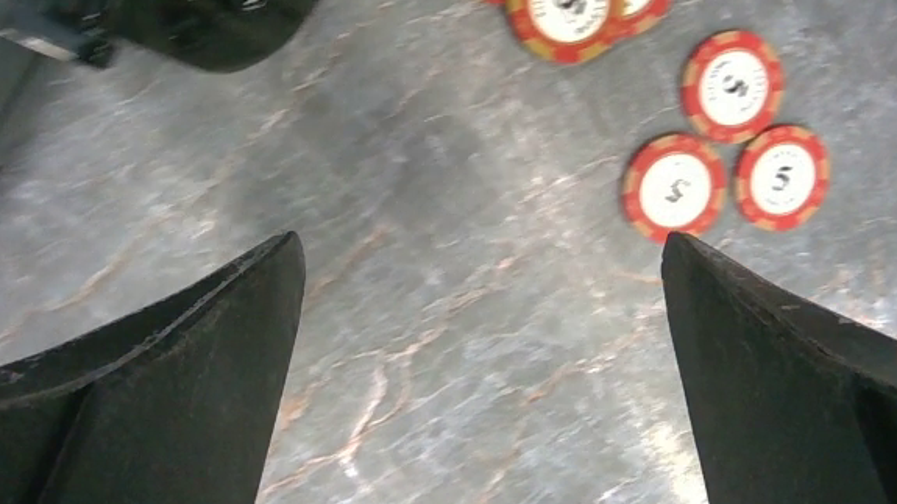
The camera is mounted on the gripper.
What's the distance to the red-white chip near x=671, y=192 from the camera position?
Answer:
Around 240 millimetres
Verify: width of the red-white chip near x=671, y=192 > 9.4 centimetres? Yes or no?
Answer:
No
